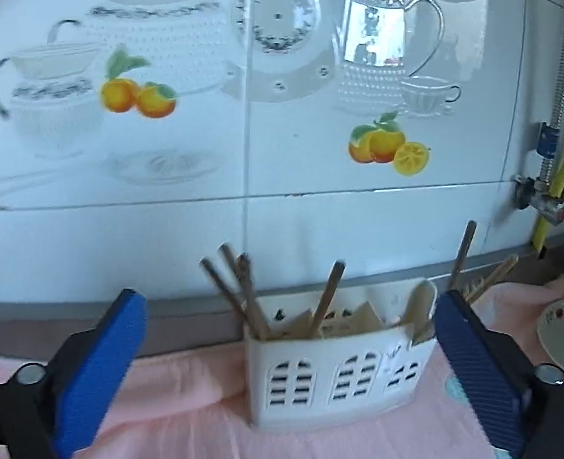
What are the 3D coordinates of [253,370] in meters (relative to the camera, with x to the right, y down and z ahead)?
(-0.025, 0.127, 0.325)

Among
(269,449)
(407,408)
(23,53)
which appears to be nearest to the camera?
(23,53)

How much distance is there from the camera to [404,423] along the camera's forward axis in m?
0.376

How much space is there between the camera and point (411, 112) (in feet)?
1.176

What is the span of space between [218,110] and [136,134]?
7.3cm

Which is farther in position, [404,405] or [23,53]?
[404,405]

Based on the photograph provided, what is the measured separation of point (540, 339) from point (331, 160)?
0.401 metres

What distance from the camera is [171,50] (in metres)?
0.275

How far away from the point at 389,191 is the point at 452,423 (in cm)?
28.0

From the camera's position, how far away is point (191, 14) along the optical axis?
0.265 meters

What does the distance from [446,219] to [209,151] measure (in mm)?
293

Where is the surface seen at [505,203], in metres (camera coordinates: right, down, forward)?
(0.306, -0.029, 0.460)

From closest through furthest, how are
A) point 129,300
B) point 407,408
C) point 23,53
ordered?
point 129,300, point 23,53, point 407,408

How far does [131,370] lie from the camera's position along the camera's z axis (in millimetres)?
367

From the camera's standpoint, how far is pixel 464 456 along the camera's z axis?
326 millimetres

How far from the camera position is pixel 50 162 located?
0.944 ft

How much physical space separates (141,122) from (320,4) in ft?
0.604

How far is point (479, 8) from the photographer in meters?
0.322

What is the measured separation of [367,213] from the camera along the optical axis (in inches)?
15.76

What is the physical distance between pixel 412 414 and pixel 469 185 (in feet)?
0.917

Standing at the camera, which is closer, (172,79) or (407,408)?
(172,79)

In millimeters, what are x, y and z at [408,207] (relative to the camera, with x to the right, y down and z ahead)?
(141, -23, 412)
